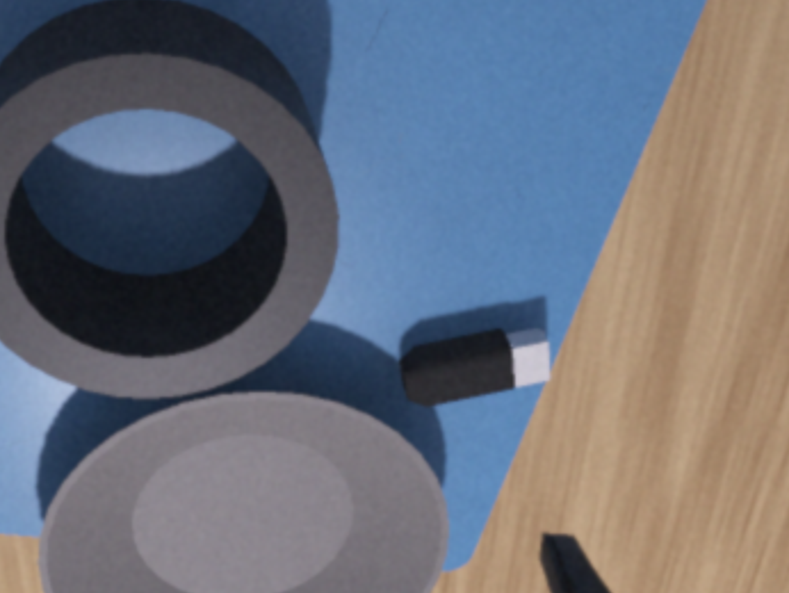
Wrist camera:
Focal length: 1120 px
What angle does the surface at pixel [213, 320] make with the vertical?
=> 0 deg
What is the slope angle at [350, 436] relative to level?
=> 35 deg
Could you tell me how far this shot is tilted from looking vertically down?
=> 33 deg
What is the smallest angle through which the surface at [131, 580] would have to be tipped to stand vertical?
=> 61 deg
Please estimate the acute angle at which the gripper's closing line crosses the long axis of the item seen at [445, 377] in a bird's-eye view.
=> 10 deg
